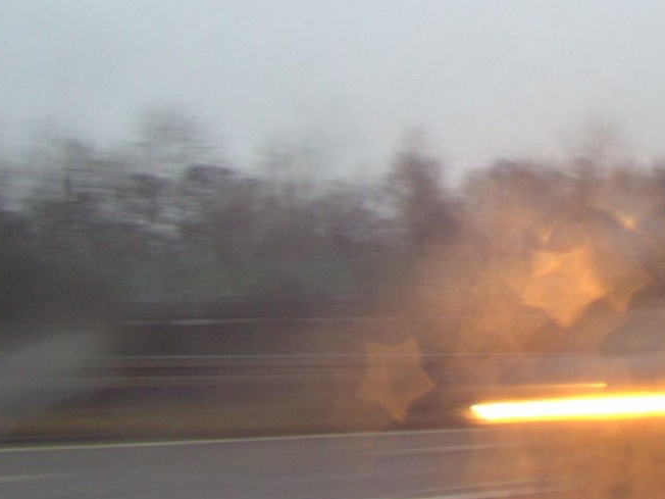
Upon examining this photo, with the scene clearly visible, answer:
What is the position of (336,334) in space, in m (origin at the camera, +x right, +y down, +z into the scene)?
(0.06, 0.88, 11.15)

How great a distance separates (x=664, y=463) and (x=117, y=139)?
122 feet

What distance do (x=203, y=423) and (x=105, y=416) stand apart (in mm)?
901

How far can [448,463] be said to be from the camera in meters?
7.93

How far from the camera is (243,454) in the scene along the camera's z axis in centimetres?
871

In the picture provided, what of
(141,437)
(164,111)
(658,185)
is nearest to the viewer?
(141,437)

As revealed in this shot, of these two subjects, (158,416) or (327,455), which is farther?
(158,416)

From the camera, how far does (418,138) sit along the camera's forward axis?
41.7 m

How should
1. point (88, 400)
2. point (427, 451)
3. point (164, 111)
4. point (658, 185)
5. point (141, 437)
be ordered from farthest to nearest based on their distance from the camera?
point (164, 111)
point (658, 185)
point (88, 400)
point (141, 437)
point (427, 451)

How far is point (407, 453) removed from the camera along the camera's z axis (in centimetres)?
857

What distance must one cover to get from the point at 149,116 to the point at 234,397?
110 feet

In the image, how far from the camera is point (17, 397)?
10770mm

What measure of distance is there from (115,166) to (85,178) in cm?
125

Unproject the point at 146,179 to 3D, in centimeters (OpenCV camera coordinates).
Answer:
(-680, -254, 4070)

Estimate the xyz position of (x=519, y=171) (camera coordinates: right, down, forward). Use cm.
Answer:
(760, -308, 4054)

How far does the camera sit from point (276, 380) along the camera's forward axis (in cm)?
1112

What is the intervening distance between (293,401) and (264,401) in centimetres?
31

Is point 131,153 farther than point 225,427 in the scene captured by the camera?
Yes

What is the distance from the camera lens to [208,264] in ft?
135

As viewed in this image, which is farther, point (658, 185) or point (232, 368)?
point (658, 185)

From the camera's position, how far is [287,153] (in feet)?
140

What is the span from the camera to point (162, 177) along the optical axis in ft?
144

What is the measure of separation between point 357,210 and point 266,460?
3366 centimetres
